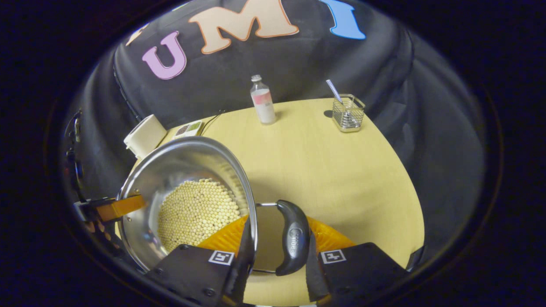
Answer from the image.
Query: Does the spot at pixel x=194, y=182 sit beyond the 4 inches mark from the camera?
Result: Yes
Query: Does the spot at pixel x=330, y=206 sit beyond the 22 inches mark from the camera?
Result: No
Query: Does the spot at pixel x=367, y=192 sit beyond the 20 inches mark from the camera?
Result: No
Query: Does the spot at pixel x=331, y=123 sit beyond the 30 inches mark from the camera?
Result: No
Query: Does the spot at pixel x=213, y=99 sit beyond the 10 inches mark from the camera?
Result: Yes
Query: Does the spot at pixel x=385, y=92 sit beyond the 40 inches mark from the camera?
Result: No
